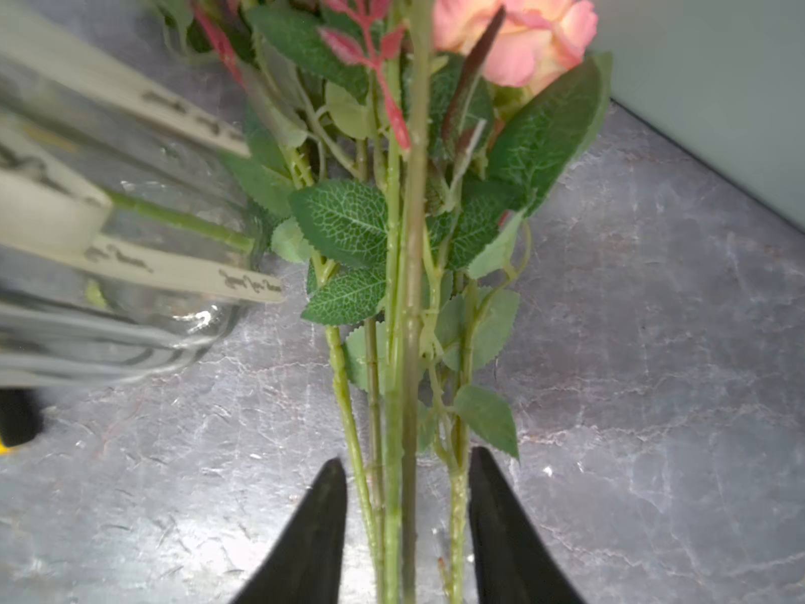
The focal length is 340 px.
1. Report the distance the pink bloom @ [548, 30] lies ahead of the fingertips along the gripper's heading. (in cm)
7.6
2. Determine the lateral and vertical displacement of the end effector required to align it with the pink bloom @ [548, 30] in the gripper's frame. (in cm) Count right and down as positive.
+4.8, -11.1
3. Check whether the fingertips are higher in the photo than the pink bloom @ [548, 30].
no
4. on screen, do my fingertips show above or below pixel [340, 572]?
above
